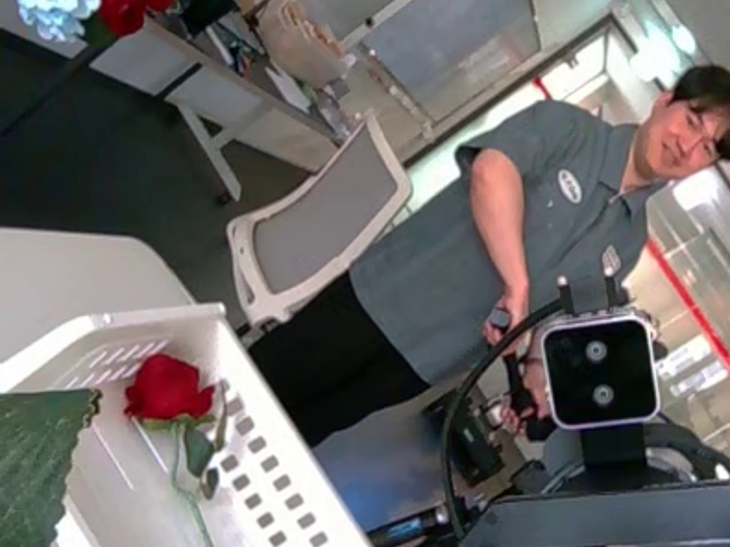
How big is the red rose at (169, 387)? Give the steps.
Physical span ~ 8.3 cm
Edges: (130, 387), (213, 387)
Span in the image = 213 - 130 = 83 px
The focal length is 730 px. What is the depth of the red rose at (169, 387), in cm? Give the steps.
Depth = focal length * physical span / span in the image = 730 * 8.3 / 83 = 73.0 cm
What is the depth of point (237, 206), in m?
3.50
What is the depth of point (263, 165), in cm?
410.5
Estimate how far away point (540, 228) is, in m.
1.35
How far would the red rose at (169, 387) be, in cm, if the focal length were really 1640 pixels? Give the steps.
Depth = focal length * physical span / span in the image = 1640 * 8.3 / 83 = 164.0 cm
